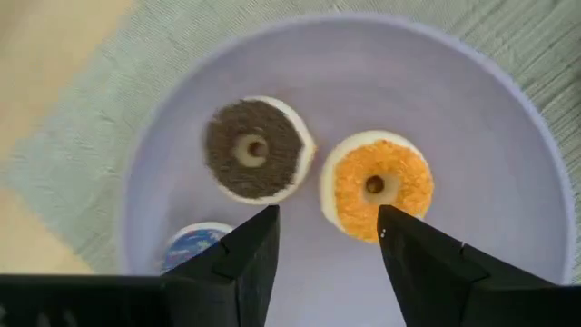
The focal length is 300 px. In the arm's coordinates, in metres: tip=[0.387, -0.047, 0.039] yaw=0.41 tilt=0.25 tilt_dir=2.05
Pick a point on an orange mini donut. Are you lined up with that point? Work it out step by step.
Orange mini donut: at (377, 184)
Spot straight below the gripper: (316, 200)
Offset right in the image: about 0.026 m
Offset up in the image: about 0.009 m
Image right, in the arm's axes = (cos(yaw), sin(yaw)) = (cos(0.41), sin(0.41)) = (0.917, 0.399)
Image up, in the arm's axes = (-sin(yaw), cos(yaw)) = (-0.399, 0.917)
Move = offset right * image right + offset up * image up = 0.026 * (0.917, 0.399) + 0.009 * (-0.399, 0.917) = (0.020, 0.019) m
Goal = tip + move = (0.387, -0.047) + (0.020, 0.019) = (0.407, -0.028) m
Distance to move = sqrt(0.020^2 + 0.019^2) = 0.028 m
Lined up (within 0.02 m)? 0.028 >= 0.02, so no
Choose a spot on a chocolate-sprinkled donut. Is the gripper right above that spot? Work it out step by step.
Chocolate-sprinkled donut: at (252, 150)
Spot straight below the gripper: (316, 200)
Offset right in the image: about -0.028 m
Offset up in the image: about 0.024 m
Image right, in the arm's axes = (cos(yaw), sin(yaw)) = (cos(0.41), sin(0.41)) = (0.917, 0.399)
Image up, in the arm's axes = (-sin(yaw), cos(yaw)) = (-0.399, 0.917)
Move = offset right * image right + offset up * image up = -0.028 * (0.917, 0.399) + 0.024 * (-0.399, 0.917) = (-0.035, 0.011) m
Goal = tip + move = (0.387, -0.047) + (-0.035, 0.011) = (0.352, -0.036) m
Distance to move = sqrt((-0.035)^2 + 0.011^2) = 0.037 m
Lined up (within 0.02 m)? 0.037 >= 0.02, so no
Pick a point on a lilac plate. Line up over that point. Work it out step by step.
Lilac plate: at (472, 128)
Spot straight below the gripper: (316, 200)
Offset right in the image: about 0.067 m
Offset up in the image: about 0.034 m
Image right, in the arm's axes = (cos(yaw), sin(yaw)) = (cos(0.41), sin(0.41)) = (0.917, 0.399)
Image up, in the arm's axes = (-sin(yaw), cos(yaw)) = (-0.399, 0.917)
Move = offset right * image right + offset up * image up = 0.067 * (0.917, 0.399) + 0.034 * (-0.399, 0.917) = (0.048, 0.058) m
Goal = tip + move = (0.387, -0.047) + (0.048, 0.058) = (0.435, 0.011) m
Distance to move = sqrt(0.048^2 + 0.058^2) = 0.075 m
Lined up already (within 0.02 m)? 0.075 >= 0.02, so no
